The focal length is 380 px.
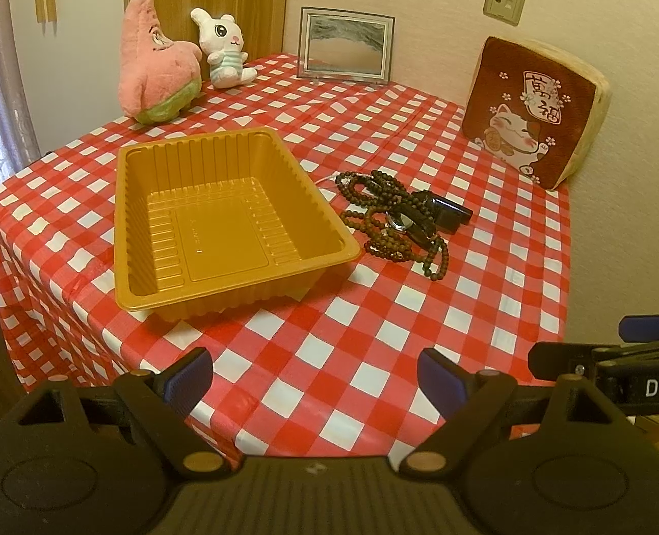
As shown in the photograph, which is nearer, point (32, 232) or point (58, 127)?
point (32, 232)

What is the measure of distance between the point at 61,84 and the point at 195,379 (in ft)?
3.471

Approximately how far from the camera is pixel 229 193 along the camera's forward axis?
1.559ft

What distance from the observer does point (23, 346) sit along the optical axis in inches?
21.84

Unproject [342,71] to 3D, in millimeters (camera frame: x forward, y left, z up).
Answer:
(792, -32, 449)

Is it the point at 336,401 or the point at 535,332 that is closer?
the point at 336,401

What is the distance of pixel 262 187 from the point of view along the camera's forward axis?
0.492 m

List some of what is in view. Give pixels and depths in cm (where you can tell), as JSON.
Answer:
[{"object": "ribbed orange plastic tray", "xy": [150, 263]}, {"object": "red-and-white checked tablecloth", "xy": [325, 355], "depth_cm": 33.0}]

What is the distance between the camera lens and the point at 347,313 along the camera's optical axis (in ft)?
1.203

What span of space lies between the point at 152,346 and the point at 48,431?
0.272 metres

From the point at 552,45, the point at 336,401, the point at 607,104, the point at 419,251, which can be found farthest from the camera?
the point at 552,45

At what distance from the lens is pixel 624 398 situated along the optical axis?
0.360ft

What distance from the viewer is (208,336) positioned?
1.067ft

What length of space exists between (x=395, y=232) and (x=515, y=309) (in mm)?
172

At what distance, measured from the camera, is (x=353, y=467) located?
5.9cm

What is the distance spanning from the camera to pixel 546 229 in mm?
514

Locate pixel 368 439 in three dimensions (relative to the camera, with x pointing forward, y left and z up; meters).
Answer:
(0.279, -0.032, -0.136)

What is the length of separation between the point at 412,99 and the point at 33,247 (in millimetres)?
785
